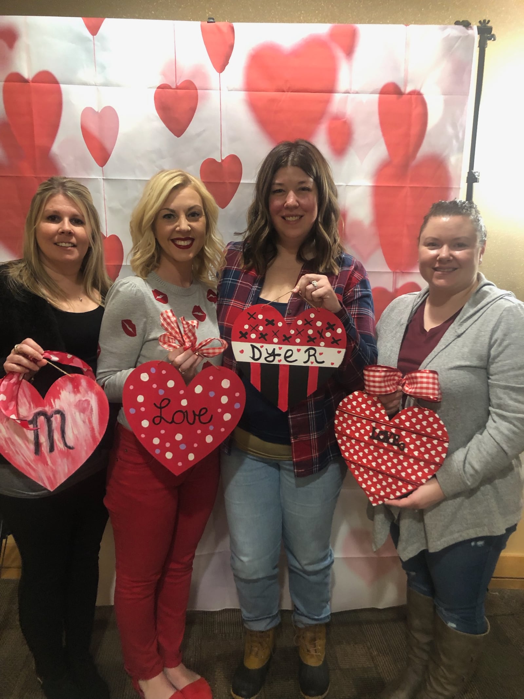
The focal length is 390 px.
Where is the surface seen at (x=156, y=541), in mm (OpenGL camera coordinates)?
(-294, -533, -1097)

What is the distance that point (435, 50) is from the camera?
1320 mm

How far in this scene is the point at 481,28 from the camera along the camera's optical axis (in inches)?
52.8

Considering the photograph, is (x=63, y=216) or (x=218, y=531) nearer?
(x=63, y=216)

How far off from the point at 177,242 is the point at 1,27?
1.01m

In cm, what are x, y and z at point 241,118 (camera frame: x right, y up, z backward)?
(-7, 79, -135)

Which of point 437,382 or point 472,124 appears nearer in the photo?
point 437,382

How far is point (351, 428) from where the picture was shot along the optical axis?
1030 mm

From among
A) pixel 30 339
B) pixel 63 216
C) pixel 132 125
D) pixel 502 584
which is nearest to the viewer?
pixel 30 339

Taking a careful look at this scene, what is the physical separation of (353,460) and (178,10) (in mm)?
1589

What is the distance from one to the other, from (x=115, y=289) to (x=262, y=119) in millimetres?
795

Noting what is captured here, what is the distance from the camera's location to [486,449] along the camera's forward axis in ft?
3.02

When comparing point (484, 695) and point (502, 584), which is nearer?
point (484, 695)

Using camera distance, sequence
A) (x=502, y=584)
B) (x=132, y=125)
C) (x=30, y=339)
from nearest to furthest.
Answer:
(x=30, y=339), (x=132, y=125), (x=502, y=584)

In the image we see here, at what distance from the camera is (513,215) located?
146 centimetres

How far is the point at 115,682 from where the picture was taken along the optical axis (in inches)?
50.3

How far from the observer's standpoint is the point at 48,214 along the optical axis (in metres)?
1.08

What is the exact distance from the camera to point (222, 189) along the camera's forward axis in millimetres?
1390

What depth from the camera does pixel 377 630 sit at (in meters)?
1.49

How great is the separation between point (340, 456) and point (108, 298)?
2.61 feet

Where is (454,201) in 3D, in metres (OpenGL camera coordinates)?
(0.47, 0.36, -0.96)

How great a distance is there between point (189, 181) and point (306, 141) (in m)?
0.36

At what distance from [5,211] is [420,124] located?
1.47 metres
